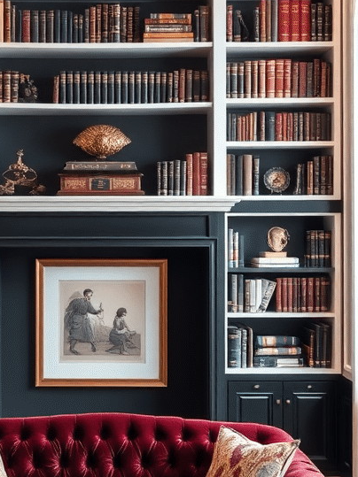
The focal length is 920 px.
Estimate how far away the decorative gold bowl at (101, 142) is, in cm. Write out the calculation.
Edges: (73, 140), (130, 140)
Real size ≈ 35.4 cm
Size in pixels = 130 - 73 = 57 px
Distance = focal length · real size / size in pixels = 920 · 35.4 / 57 = 571.4 cm
